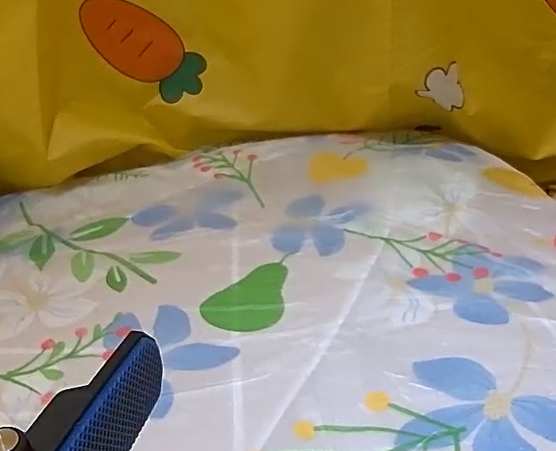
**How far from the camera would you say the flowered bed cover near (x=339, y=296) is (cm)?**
approx. 35.2 cm

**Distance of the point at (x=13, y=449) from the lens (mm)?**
approx. 73 mm

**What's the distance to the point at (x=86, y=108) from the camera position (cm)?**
approx. 52.6 cm

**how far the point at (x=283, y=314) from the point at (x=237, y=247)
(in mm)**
approx. 98 mm

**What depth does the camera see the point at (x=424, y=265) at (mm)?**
approx. 378 mm

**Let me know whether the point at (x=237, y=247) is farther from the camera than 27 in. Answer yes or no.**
no

